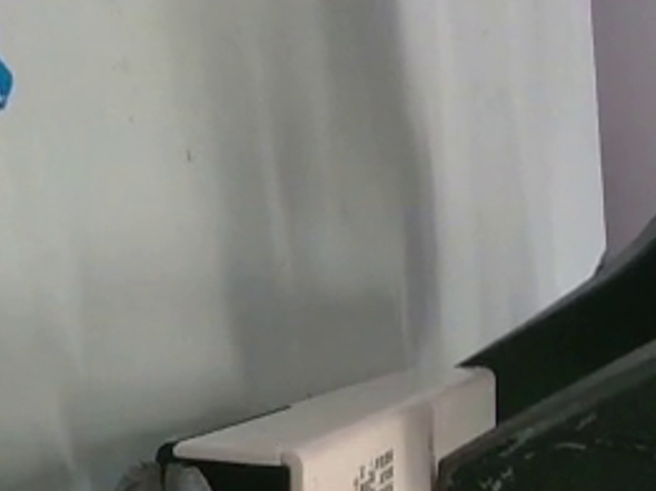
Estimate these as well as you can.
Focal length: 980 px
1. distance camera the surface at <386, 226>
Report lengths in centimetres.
About 28.7 centimetres.
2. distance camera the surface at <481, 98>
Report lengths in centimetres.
About 38.9 centimetres.
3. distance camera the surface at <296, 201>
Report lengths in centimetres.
About 23.0 centimetres.
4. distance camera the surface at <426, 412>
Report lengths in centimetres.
About 21.8 centimetres.
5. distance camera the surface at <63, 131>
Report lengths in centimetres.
About 15.1 centimetres.
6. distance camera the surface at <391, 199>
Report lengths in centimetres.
About 29.2 centimetres.
